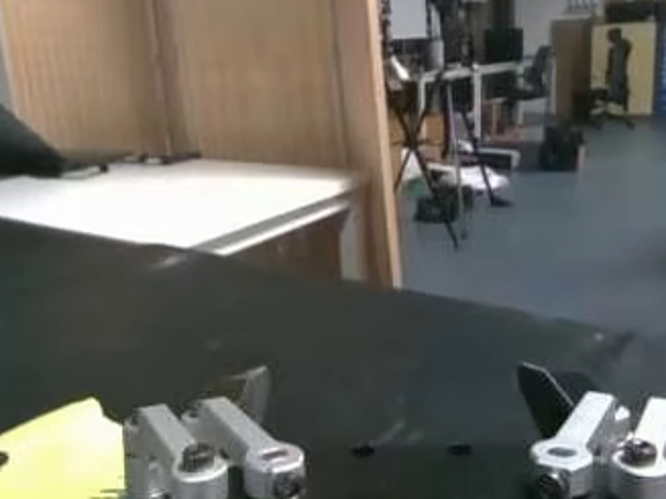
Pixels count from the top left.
3D distance between the point at (x=559, y=310) and the point at (x=149, y=86) = 1.77 metres
the point at (x=375, y=202) depth estimate = 1.35 metres
camera depth of the point at (x=559, y=310) = 2.65 metres
Euclidean distance the point at (x=526, y=320) to the point at (x=634, y=68) = 6.77 metres
